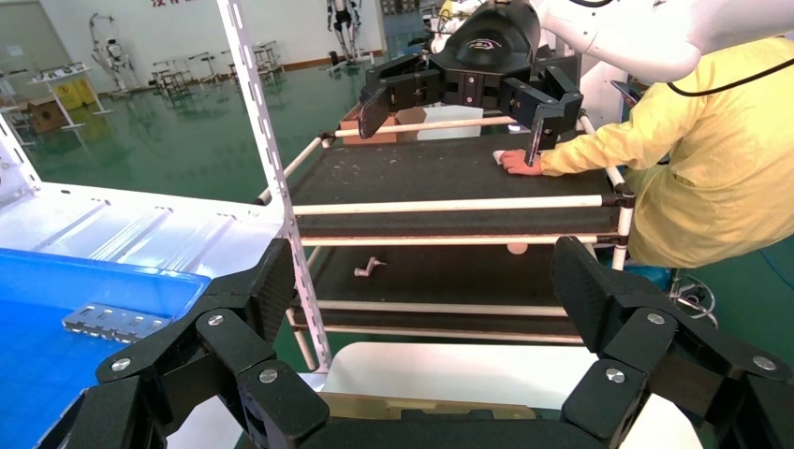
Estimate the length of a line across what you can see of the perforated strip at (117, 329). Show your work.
Real size ≈ 4.0 cm
Edges: (115, 341), (121, 308)
Size in the image = sqrt((121 - 115)^2 + (341 - 308)^2) = 34 px
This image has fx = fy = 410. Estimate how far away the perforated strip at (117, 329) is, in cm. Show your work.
Distance = focal length * real size / size in the image = 410 * 4.0 / 34 = 48.2 cm
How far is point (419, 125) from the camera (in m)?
1.790
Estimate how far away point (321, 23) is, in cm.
599.3
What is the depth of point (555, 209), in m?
1.149
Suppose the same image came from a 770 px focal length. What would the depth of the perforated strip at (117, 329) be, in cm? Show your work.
Distance = focal length * real size / size in the image = 770 * 4.0 / 34 = 90.6 cm
